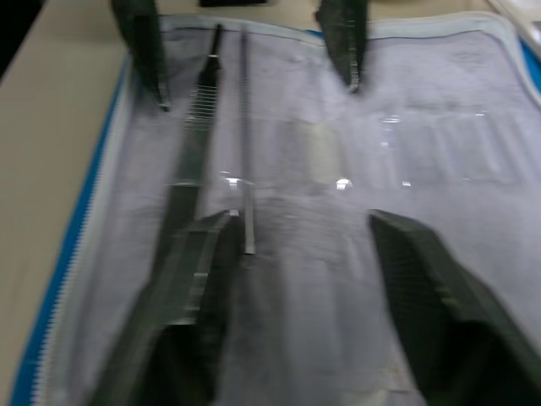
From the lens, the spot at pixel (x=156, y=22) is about 12.1 cm away.
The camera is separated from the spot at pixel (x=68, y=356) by 8.7 cm.
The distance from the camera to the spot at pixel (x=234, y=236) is 9.1 cm.
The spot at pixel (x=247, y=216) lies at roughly 11.0 cm from the camera.
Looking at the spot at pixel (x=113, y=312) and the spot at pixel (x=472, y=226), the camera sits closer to the spot at pixel (x=113, y=312).
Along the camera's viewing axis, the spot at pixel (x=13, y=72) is 13.4 cm out.
